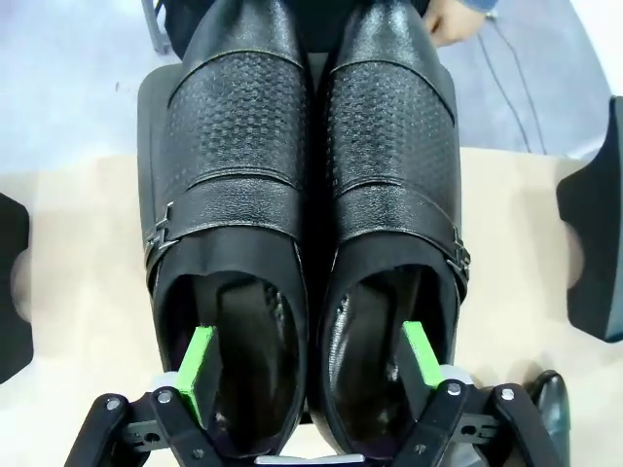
distance from camera to the point at (x=550, y=387)? Answer in centimetres. Round it.

27 centimeters

distance from camera to the point at (x=70, y=252)? Answer in centimetres. Round it.

29 centimeters

distance from camera to the point at (x=178, y=101)? Answer in centimetres. Round it.

16 centimeters

distance from camera to the point at (x=249, y=97)? Answer in centimetres. Round it.

15 centimeters

distance from camera to the point at (x=566, y=98)? Answer in centimetres. Round it.

126 centimeters

distance from camera to the point at (x=595, y=217)? Answer in centimetres. Round it.

28 centimeters

Q: distance between the point at (x=595, y=217) and the point at (x=249, y=97)? Answer in centimetres. Round it.

35 centimeters

